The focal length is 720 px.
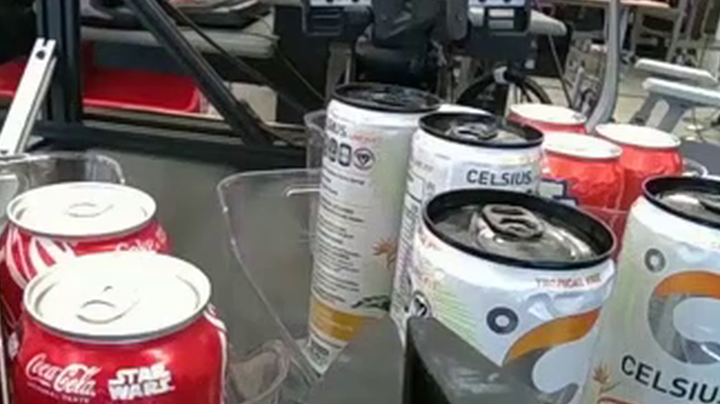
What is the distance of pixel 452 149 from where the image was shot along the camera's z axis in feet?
0.839

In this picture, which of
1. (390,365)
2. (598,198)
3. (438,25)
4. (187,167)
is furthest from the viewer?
(187,167)

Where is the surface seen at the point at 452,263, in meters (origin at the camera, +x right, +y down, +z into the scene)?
(0.025, 0.017, 0.200)

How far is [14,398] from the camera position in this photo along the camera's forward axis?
8.11 inches

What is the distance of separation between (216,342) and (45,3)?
0.662 metres

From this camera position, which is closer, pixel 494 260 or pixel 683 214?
pixel 494 260

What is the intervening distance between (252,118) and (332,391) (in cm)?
78.3

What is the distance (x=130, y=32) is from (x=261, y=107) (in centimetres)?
26.8

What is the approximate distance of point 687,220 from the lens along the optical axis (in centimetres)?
25.0

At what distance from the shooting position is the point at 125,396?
19.7 centimetres

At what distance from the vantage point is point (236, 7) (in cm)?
144.5

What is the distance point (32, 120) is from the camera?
726 mm

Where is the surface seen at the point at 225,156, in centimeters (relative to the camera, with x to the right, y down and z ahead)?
(-15.4, -5.2, 81.7)

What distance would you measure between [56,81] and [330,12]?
0.379 metres

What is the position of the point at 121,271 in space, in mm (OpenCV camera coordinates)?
(-78, 23, 231)

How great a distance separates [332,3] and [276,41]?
2.185 feet

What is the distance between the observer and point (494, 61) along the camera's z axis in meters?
0.600

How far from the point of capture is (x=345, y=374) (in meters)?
0.082

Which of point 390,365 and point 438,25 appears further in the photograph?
point 438,25

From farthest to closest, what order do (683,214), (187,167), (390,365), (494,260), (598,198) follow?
(187,167) > (598,198) > (683,214) > (494,260) > (390,365)

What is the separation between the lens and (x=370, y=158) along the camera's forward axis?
29.7 cm

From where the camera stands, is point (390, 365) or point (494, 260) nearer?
point (390, 365)

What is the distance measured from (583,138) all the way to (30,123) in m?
0.544
